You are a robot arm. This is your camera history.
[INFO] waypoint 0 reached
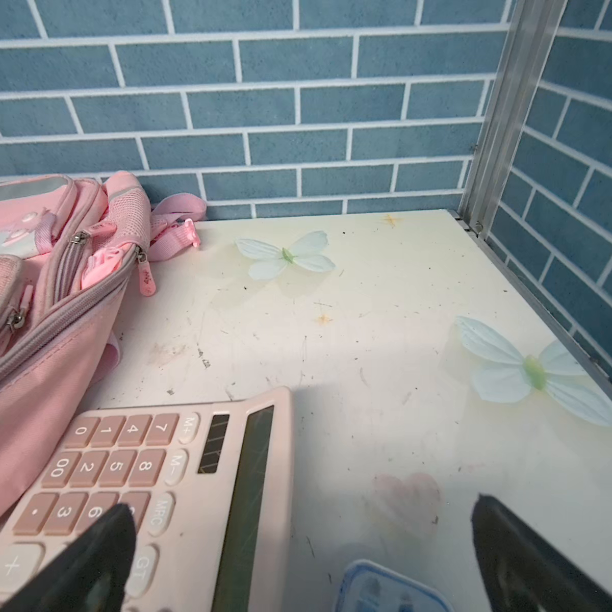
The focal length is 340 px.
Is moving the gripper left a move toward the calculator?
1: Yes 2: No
1
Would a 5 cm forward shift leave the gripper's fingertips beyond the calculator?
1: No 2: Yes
1
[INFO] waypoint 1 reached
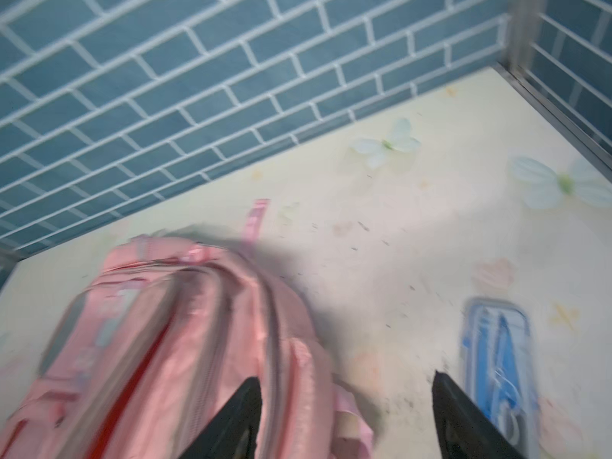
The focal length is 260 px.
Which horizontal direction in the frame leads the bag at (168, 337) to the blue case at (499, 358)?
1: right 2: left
1
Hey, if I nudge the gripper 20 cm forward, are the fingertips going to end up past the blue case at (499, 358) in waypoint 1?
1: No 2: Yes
2
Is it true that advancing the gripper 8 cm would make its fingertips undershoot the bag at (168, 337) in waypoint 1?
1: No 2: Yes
2
